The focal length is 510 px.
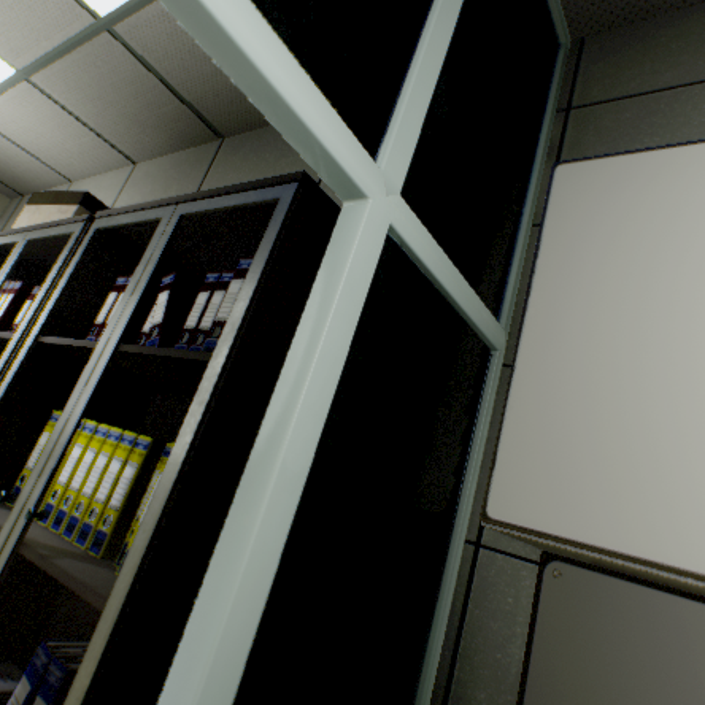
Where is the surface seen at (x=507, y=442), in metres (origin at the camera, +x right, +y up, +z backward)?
(0.29, -0.16, -0.92)

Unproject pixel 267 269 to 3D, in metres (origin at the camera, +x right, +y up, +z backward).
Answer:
(-0.20, 0.21, -1.25)

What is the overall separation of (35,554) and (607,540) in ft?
4.19

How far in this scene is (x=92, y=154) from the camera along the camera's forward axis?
3.81 meters

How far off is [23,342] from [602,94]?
87.0 inches

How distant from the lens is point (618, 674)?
1030 millimetres

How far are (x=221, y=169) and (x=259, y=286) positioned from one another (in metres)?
2.02

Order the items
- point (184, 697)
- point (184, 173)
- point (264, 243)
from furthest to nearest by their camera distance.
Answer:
point (184, 173)
point (264, 243)
point (184, 697)

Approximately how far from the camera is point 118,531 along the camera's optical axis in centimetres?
146

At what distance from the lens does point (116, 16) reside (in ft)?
8.09

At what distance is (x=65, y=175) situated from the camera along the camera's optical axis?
4279 mm

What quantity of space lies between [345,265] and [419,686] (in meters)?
0.99

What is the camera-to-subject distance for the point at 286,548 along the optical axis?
0.85m

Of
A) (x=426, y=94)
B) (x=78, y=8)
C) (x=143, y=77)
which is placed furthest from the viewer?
(x=143, y=77)

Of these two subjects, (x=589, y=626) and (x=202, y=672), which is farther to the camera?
(x=589, y=626)

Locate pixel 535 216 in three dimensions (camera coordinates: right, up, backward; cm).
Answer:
(60, 44, -159)

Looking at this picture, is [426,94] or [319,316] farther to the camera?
[426,94]

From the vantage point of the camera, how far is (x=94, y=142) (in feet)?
11.9

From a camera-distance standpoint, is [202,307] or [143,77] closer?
[202,307]

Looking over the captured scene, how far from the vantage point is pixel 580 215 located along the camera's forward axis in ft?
3.34

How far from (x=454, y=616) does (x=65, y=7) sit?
3.12 metres

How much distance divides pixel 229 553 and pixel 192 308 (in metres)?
1.03

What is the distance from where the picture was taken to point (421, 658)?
4.03 ft
